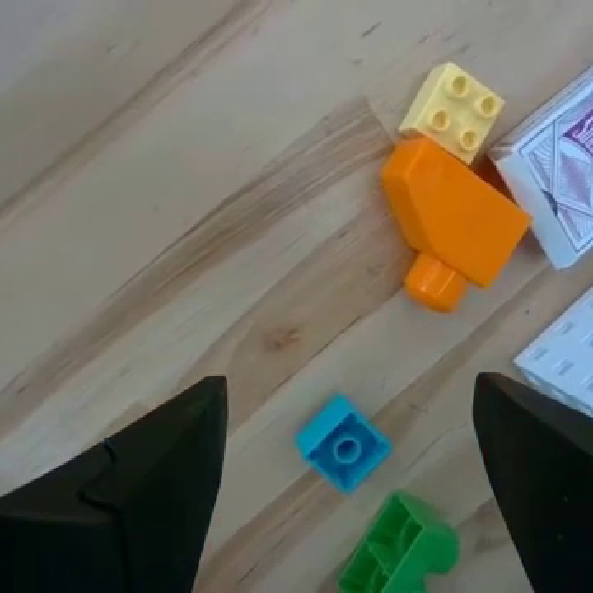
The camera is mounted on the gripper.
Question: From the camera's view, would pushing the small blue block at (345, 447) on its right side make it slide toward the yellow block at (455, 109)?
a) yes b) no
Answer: b)

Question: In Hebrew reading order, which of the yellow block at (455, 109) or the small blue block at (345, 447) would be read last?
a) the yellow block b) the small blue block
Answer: b)

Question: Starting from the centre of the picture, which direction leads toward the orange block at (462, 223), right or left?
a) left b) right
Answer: b)

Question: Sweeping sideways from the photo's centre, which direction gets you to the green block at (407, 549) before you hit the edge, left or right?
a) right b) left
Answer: a)

